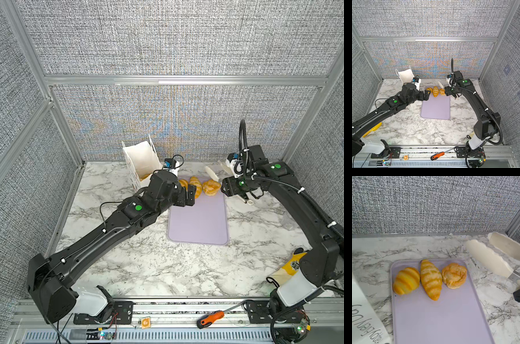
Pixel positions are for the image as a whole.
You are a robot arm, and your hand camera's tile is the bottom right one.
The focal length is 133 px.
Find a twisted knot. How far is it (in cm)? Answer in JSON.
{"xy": [454, 278], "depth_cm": 42.5}
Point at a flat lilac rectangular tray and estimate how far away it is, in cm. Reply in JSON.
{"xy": [445, 328], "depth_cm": 38.1}
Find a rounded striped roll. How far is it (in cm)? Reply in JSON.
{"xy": [407, 280], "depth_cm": 37.3}
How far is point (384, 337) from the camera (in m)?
0.296
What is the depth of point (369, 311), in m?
0.173
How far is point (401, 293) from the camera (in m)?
0.378
